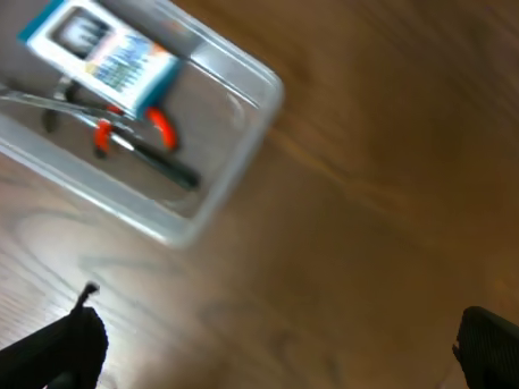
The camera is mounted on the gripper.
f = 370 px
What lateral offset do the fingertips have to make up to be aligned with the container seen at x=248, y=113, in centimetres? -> 3.8cm left.
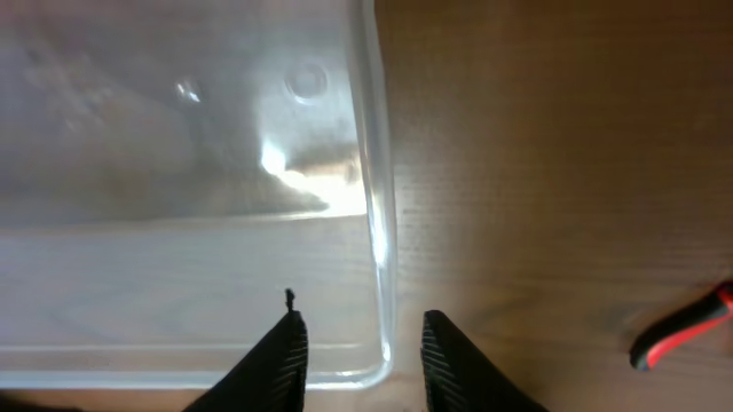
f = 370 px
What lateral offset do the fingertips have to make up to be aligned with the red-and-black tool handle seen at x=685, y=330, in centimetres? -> 21.1cm right.
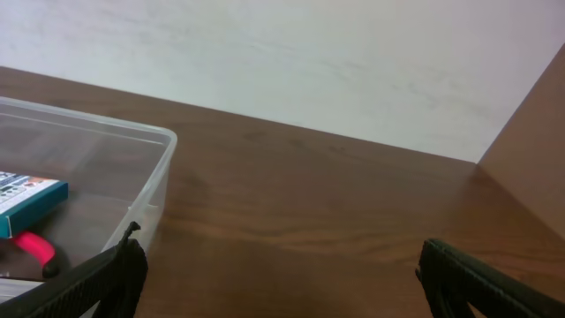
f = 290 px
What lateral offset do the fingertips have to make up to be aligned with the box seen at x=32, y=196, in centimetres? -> 22.9cm left.
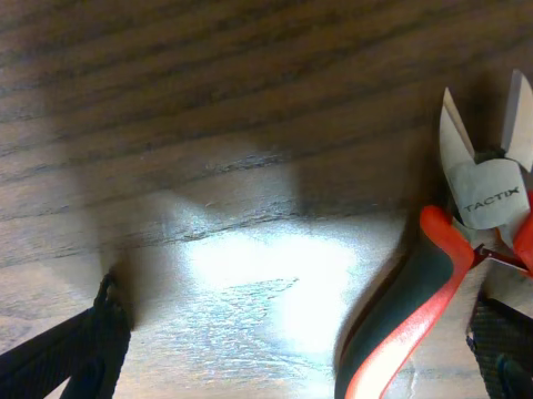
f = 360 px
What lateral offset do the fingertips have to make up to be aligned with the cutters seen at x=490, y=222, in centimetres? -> 3.8cm right.
